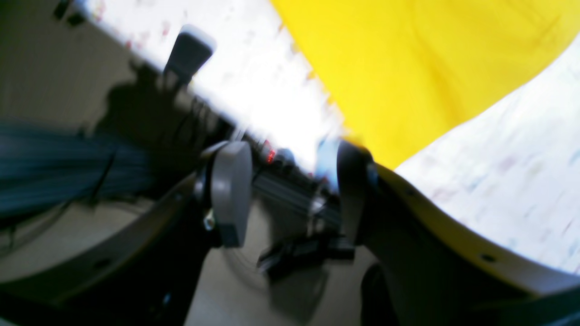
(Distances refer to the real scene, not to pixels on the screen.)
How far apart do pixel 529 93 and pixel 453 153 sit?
0.275 feet

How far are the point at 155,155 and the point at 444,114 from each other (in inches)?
9.72

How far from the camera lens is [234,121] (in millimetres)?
209

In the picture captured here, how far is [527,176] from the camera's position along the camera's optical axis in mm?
209

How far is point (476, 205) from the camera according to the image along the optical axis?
209 mm

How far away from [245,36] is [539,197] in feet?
0.940

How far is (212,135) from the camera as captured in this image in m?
0.210

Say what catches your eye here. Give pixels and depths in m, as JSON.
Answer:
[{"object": "shirt", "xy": [407, 68], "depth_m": 0.209}]

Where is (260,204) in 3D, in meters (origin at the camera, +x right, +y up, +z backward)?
(-0.026, -0.035, -0.212)

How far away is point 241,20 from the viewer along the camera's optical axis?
0.698 ft

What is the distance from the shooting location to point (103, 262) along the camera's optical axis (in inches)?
2.09

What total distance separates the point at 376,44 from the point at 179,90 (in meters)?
0.171

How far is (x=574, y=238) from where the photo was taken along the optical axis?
20.9cm

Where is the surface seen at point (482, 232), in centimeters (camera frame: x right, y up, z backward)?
(16.3, -5.8, -20.9)

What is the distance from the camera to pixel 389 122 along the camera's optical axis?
0.685ft
